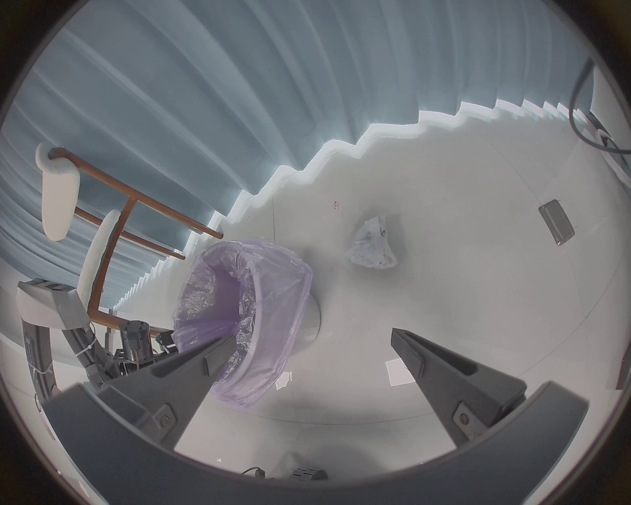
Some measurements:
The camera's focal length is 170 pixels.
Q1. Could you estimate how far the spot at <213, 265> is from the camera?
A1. Estimated at 27.2 centimetres.

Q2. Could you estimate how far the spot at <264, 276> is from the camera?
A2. Maybe 18.7 centimetres.

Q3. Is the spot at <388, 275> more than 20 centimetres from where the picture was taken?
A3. Yes.

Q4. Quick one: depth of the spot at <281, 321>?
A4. Roughly 19.0 centimetres from the viewpoint.

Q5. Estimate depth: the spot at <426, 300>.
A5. Somewhere near 30.8 centimetres.

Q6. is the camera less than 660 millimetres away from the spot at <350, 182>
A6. Yes.

